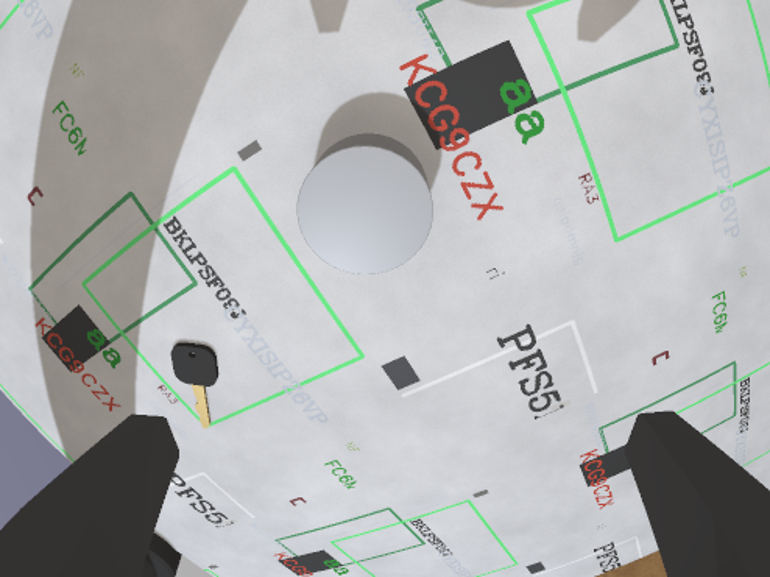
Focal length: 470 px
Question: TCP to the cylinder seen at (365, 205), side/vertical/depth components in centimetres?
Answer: left by 1.3 cm, up by 1.2 cm and forward by 10.5 cm

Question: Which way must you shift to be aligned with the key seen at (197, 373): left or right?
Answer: left

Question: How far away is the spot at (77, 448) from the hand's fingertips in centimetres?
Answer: ~31.4 cm

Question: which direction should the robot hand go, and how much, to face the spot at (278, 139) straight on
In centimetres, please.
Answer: left by 5.0 cm and up by 3.4 cm

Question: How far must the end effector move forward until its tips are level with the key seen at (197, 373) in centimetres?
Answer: ~13.2 cm

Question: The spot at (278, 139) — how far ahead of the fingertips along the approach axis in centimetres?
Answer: ~13.3 cm

